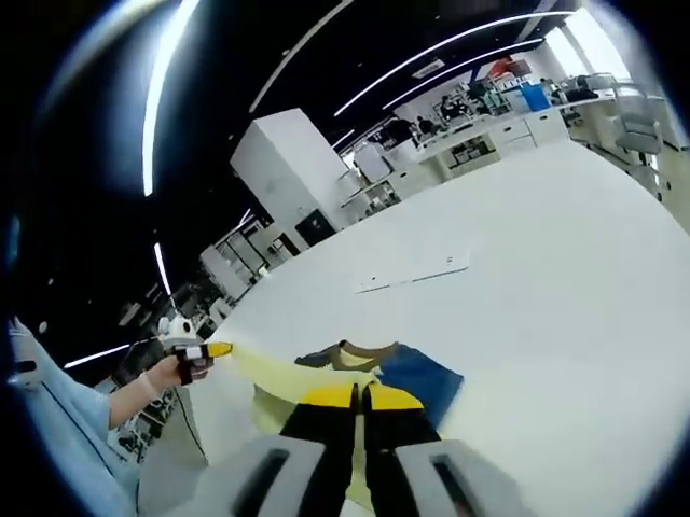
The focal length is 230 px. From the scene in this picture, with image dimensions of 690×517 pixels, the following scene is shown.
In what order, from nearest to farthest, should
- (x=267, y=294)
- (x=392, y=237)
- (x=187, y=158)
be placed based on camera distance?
(x=392, y=237) < (x=267, y=294) < (x=187, y=158)

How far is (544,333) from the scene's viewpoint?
17.9cm

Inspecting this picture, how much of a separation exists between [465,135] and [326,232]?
199.3cm

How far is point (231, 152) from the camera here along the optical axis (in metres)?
3.033

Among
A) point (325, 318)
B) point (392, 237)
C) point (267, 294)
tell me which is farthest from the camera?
point (267, 294)

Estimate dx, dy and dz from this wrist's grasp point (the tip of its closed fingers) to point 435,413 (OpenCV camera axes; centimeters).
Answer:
(7.0, 8.7, 6.5)

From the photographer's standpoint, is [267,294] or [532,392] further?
[267,294]

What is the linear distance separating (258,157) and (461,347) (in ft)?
10.912

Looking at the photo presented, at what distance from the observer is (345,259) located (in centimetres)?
80.4

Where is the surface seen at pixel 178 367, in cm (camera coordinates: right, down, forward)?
(-36.0, 18.9, 32.7)

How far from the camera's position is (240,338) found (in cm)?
84.8

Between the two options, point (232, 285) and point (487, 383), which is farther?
point (232, 285)

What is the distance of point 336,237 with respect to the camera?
117.0 cm

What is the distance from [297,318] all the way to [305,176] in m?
2.468

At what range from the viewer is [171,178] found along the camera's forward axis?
2417mm

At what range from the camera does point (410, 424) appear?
7.1 cm

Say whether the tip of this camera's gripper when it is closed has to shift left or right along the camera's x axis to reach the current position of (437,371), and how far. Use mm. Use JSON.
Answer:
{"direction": "right", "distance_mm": 81}

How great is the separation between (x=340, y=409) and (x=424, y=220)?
0.634 m

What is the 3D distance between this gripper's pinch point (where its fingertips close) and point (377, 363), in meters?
0.194

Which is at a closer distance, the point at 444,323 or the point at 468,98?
the point at 444,323

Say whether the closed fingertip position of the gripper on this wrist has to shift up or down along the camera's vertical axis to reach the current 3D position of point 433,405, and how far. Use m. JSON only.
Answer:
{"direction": "down", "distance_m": 0.082}

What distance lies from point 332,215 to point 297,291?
208.9 centimetres

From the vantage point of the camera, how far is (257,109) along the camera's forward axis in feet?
8.076

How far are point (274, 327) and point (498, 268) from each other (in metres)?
0.654

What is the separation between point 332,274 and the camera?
0.756 meters

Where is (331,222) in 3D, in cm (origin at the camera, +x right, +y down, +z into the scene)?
(-30.7, -64.9, 276.7)

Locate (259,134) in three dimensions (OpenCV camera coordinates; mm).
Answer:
(-1285, -1864, 2393)
